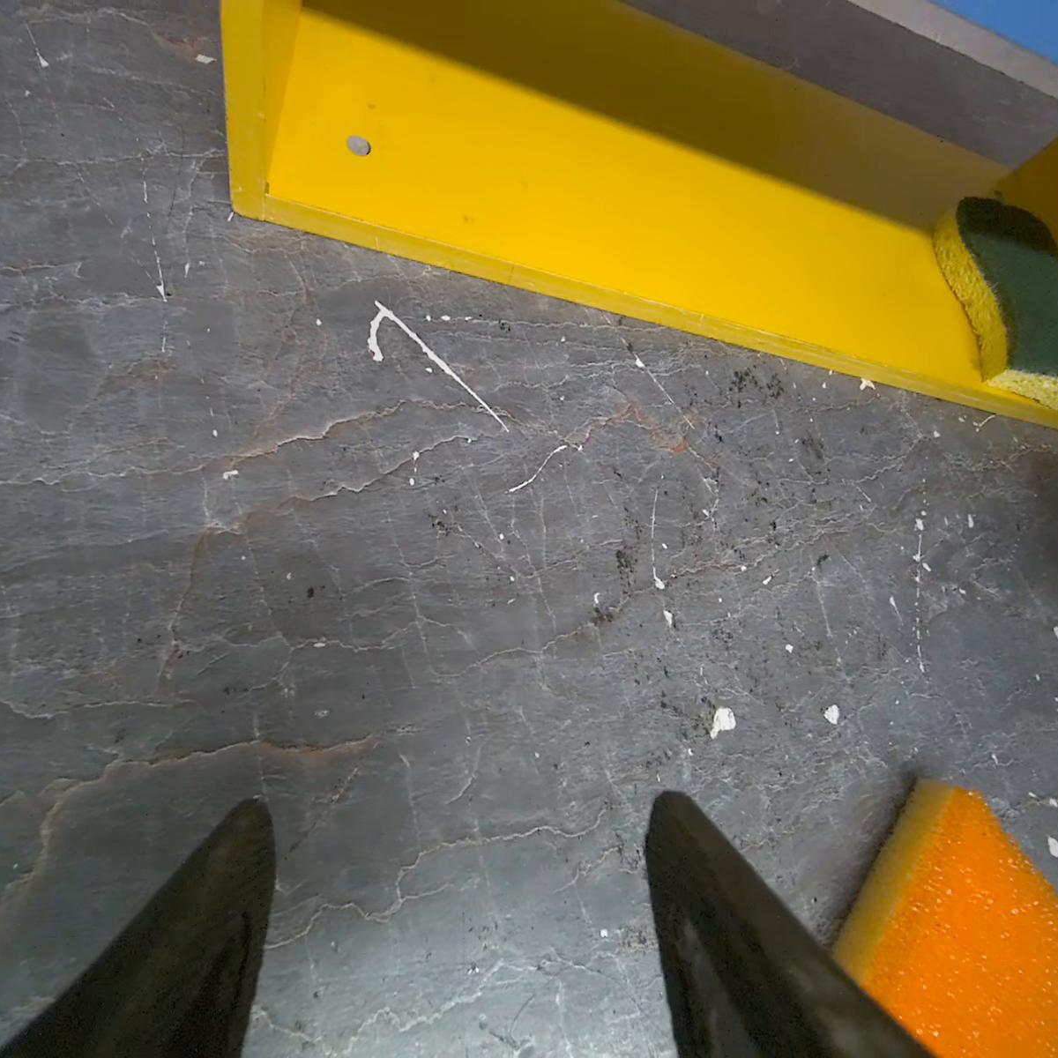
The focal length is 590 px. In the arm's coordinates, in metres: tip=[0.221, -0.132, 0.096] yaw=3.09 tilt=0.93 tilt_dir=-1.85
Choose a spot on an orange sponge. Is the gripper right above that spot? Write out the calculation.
Orange sponge: at (967, 945)
Going straight down, the gripper lands at: (369, 820)
Error right in the picture: about 0.193 m
Error up in the picture: about -0.037 m
Picture right, in the arm's axes = (cos(yaw), sin(yaw)) = (cos(3.09), sin(3.09)) = (-0.999, 0.052)
Picture up, in the arm's axes = (-sin(yaw), cos(yaw)) = (-0.052, -0.999)
Move = error right * picture right + error up * picture up = 0.193 * (-0.999, 0.052) + (-0.037) * (-0.052, -0.999) = (-0.191, 0.047) m
Target = tip + move = (0.221, -0.132) + (-0.191, 0.047) = (0.030, -0.085) m
Distance to move = sqrt((-0.191)^2 + 0.047^2) = 0.197 m
Lined up (within 0.02 m)? 0.197 >= 0.02, so no
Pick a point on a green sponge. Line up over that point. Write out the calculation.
Green sponge: at (996, 251)
Going straight down, the gripper lands at: (369, 820)
Error right in the picture: about 0.328 m
Error up in the picture: about 0.260 m
Picture right, in the arm's axes = (cos(yaw), sin(yaw)) = (cos(3.09), sin(3.09)) = (-0.999, 0.052)
Picture up, in the arm's axes = (-sin(yaw), cos(yaw)) = (-0.052, -0.999)
Move = error right * picture right + error up * picture up = 0.328 * (-0.999, 0.052) + 0.260 * (-0.052, -0.999) = (-0.341, -0.243) m
Target = tip + move = (0.221, -0.132) + (-0.341, -0.243) = (-0.120, -0.375) m
Distance to move = sqrt((-0.341)^2 + (-0.243)^2) = 0.419 m
Lined up to begin with (within 0.02 m)? 0.419 >= 0.02, so no
